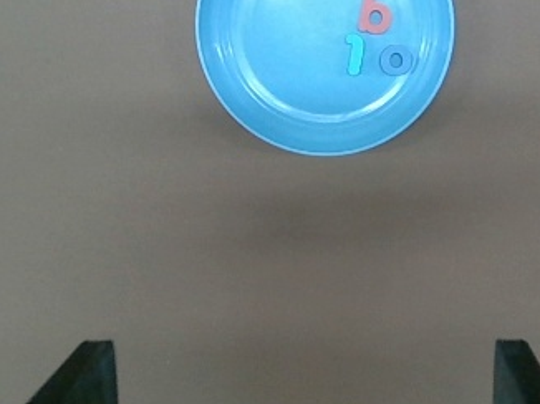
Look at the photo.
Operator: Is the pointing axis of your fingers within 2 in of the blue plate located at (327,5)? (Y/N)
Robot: N
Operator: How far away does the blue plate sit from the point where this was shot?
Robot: 20.0 in
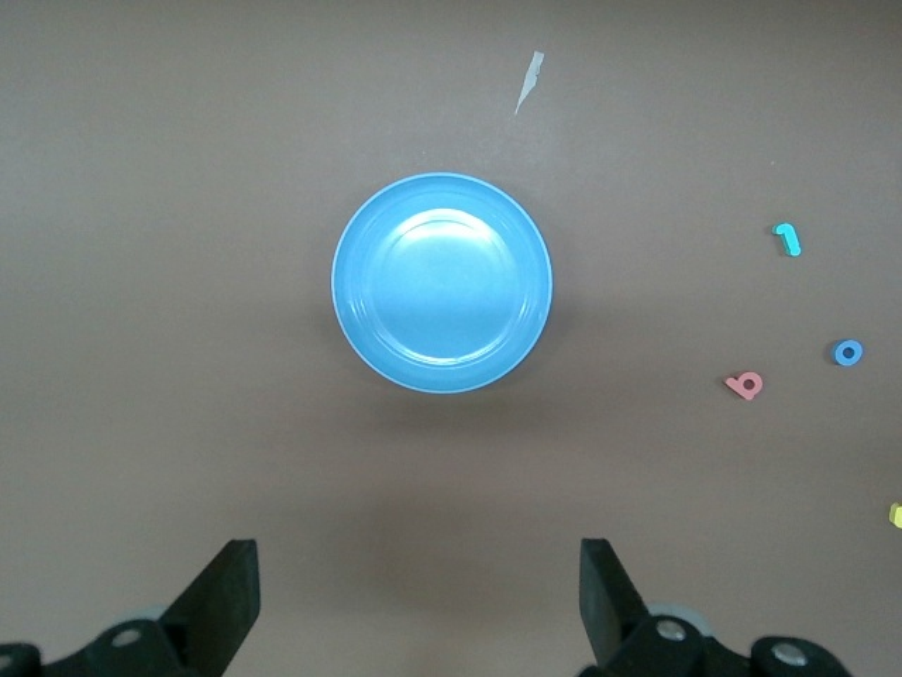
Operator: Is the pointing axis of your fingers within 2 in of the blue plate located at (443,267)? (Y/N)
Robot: N
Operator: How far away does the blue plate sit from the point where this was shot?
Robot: 20.0 in
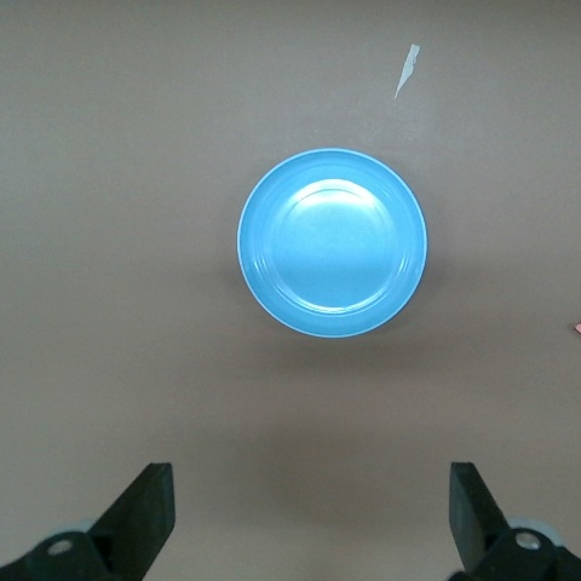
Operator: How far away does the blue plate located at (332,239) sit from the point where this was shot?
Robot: 20.0 in
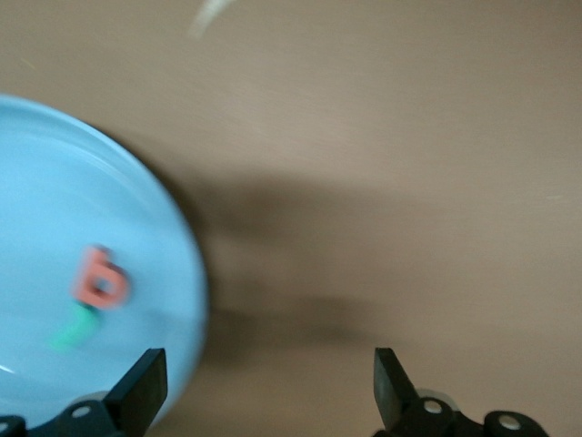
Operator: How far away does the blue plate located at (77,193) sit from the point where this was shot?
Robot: 7.7 in
